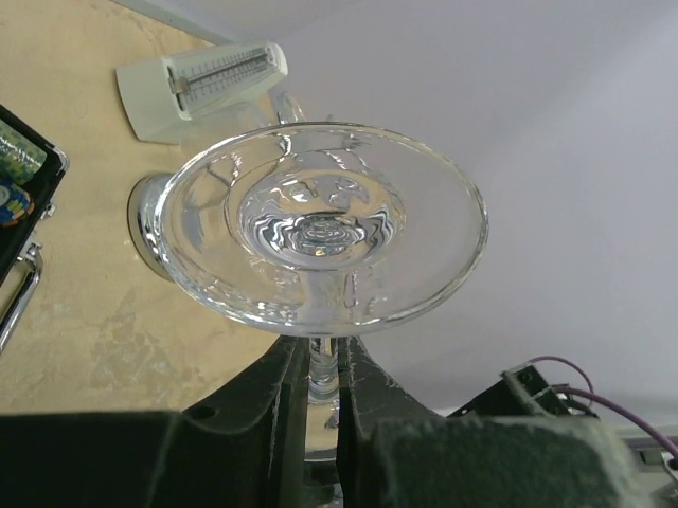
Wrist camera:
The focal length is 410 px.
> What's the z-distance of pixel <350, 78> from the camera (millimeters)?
889
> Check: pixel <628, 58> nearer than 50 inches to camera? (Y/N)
Y.
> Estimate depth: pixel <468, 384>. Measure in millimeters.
966
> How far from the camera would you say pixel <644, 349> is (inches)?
33
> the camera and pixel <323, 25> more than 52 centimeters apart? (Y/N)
Y.
